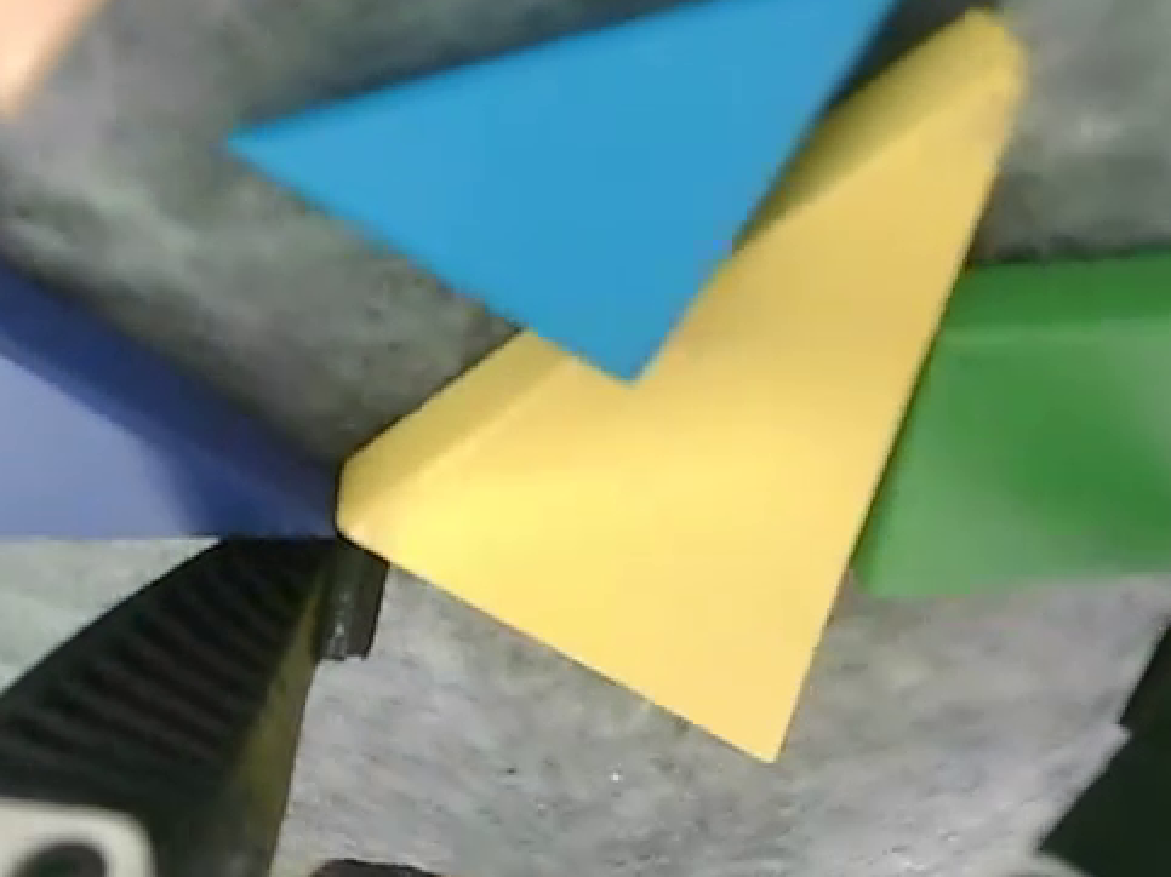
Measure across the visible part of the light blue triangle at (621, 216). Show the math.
Real size ≈ 2.5 cm
Endpoints: (571, 36), (658, 347)
Apparent size = √((658 - 571)² + (347 - 36)²) = 323 px
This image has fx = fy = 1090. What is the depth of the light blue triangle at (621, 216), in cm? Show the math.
Depth = focal length · real size / apparent size = 1090 · 2.5 / 323 = 8.4 cm
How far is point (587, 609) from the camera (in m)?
0.107
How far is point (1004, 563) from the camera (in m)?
0.110
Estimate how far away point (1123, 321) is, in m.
0.091
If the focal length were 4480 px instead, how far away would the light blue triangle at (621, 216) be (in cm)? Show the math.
Depth = focal length · real size / apparent size = 4480 · 2.5 / 323 = 34.7 cm
